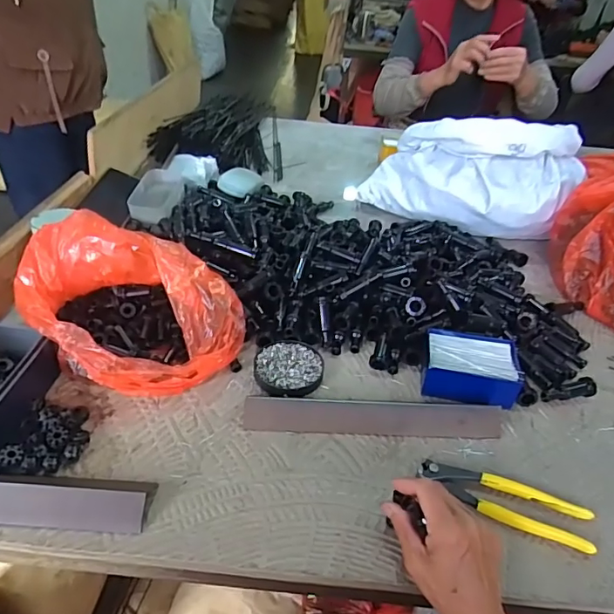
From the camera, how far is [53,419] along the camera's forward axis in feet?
1.63

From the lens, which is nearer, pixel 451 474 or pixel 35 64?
pixel 451 474

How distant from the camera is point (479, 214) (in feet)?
2.87

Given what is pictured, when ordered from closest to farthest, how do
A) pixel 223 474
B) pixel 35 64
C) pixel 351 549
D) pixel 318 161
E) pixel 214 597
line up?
1. pixel 351 549
2. pixel 223 474
3. pixel 214 597
4. pixel 318 161
5. pixel 35 64

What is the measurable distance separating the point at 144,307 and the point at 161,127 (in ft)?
1.99

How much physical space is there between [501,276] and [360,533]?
1.576 ft

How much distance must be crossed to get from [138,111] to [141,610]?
1056 millimetres

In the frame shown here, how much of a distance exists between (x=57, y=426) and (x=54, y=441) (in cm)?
1.7

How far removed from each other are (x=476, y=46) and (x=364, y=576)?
136.2cm

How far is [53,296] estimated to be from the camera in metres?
0.58

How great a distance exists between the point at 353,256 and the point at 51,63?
115.8 cm

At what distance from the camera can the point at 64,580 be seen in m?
0.69

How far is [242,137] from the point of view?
1.22 meters

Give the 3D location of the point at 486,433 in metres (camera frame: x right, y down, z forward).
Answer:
(0.201, 0.143, 0.542)

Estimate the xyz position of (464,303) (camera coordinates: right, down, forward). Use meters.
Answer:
(0.214, -0.004, 0.657)

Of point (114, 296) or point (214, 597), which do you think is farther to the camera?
point (214, 597)

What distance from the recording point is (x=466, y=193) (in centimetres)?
86.8

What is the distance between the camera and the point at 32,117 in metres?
1.43

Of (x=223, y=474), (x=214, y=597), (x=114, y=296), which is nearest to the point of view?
(x=223, y=474)

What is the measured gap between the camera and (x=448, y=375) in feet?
1.90

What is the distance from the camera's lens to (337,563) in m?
0.42

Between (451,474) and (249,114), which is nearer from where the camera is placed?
(451,474)

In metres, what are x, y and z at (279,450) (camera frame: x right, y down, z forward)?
(-0.029, 0.151, 0.511)
